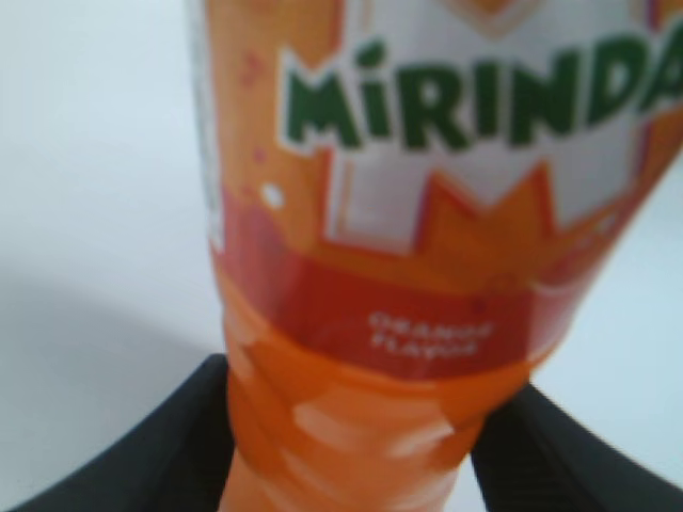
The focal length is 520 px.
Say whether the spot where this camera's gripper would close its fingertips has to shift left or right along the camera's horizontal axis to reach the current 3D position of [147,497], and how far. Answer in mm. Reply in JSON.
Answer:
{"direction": "left", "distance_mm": 28}

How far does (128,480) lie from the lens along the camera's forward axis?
0.240 feet

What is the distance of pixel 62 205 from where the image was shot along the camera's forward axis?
215 millimetres

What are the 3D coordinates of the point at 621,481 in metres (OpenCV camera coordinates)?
(0.038, 0.033, 0.072)

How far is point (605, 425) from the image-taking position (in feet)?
0.574

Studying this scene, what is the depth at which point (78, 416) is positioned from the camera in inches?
6.22

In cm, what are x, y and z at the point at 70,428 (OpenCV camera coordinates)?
(-7.9, 5.6, 15.6)

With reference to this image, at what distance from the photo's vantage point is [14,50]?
297 millimetres

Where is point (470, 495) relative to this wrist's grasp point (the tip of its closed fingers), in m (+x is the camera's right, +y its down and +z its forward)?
(0.035, 0.041, 0.037)

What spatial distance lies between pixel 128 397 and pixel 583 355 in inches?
6.17

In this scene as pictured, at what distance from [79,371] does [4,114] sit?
0.156 metres

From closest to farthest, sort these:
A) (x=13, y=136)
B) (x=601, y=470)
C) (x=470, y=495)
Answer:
(x=601, y=470)
(x=470, y=495)
(x=13, y=136)

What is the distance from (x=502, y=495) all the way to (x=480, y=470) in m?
0.011

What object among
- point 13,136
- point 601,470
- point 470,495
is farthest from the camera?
point 13,136

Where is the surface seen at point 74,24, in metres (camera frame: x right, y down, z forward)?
(-0.163, -0.131, 0.323)

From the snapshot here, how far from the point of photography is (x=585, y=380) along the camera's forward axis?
0.608 ft

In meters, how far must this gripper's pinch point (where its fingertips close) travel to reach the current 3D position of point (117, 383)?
0.088

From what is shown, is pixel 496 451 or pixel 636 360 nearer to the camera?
pixel 496 451

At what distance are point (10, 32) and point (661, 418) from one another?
1.235ft

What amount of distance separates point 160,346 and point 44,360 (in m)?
0.035

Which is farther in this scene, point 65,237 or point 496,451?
point 65,237

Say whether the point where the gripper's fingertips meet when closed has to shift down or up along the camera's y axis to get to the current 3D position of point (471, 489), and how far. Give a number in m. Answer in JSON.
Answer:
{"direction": "down", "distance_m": 0.039}

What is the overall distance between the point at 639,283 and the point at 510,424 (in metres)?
0.159

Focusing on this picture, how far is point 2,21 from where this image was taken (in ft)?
1.046

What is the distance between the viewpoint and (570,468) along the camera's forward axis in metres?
0.075

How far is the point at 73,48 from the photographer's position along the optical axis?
0.995 feet
